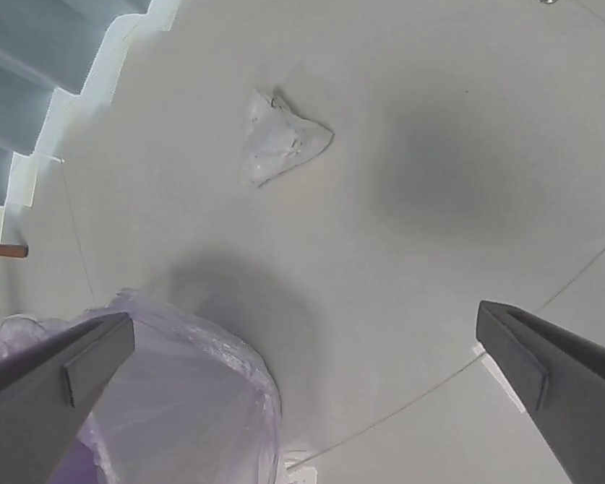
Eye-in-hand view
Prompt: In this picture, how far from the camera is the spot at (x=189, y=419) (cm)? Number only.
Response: 25.2

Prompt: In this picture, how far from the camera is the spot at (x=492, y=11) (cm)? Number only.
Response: 34.2

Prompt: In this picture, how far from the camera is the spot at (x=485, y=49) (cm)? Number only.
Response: 34.7

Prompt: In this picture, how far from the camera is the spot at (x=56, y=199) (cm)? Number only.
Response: 69.6

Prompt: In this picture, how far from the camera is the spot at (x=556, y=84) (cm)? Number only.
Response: 31.3

